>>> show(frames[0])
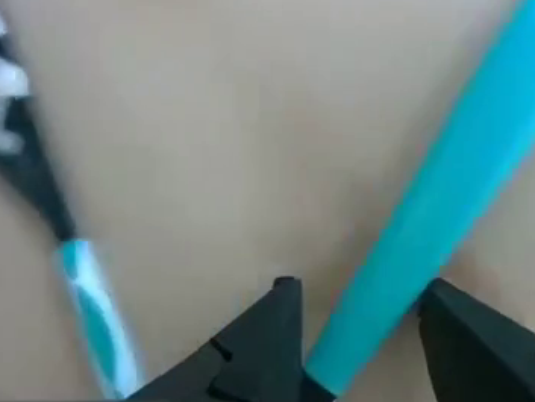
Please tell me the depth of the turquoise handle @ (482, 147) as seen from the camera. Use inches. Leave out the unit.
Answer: 3.6
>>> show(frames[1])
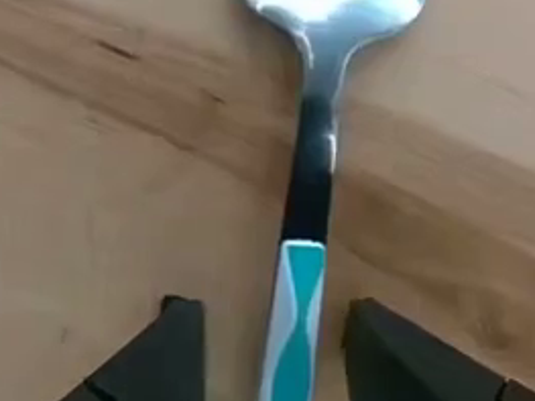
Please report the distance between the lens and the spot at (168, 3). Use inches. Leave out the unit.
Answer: 3.7
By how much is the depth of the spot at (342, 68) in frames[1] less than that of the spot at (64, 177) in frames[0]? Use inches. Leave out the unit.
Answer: 0.9
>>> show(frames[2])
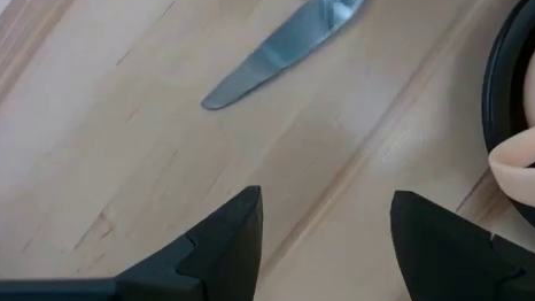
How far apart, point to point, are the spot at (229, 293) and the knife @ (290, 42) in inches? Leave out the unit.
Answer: 4.9
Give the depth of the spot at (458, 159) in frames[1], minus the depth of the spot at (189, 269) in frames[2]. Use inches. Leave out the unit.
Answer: 1.6
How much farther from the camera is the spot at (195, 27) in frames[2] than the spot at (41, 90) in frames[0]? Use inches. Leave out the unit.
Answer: 1.9
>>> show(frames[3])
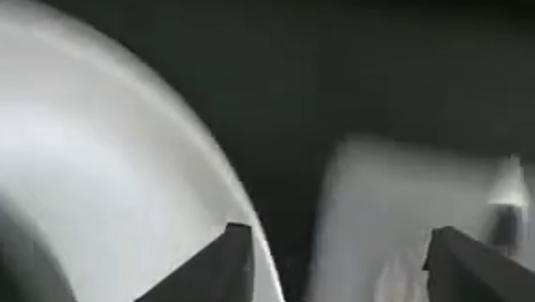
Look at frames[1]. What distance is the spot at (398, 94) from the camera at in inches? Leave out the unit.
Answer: 3.9
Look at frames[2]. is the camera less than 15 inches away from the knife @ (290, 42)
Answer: Yes.
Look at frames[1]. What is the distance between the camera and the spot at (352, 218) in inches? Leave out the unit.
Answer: 4.0
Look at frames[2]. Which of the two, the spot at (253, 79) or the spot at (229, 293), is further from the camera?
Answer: spot at (253, 79)
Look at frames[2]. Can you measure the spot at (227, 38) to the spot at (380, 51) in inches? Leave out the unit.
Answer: 2.8
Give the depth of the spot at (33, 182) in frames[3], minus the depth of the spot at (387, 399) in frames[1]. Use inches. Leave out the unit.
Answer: 6.0
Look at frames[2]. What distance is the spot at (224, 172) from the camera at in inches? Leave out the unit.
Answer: 6.9
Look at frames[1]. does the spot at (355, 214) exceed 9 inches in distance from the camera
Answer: No.
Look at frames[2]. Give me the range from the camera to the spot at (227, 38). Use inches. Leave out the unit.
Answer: 6.7
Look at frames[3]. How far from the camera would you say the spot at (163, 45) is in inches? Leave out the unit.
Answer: 9.4
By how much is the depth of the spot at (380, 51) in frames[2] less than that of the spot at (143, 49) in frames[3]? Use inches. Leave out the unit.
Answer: 2.8
